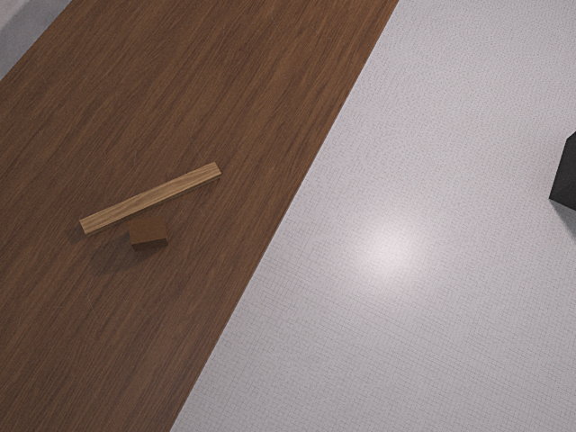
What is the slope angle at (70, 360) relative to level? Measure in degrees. 0°.
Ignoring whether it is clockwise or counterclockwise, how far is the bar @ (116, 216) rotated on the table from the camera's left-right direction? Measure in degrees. 29°.
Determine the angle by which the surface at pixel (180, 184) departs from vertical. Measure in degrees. 89°.
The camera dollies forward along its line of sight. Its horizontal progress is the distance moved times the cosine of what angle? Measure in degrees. 68°.
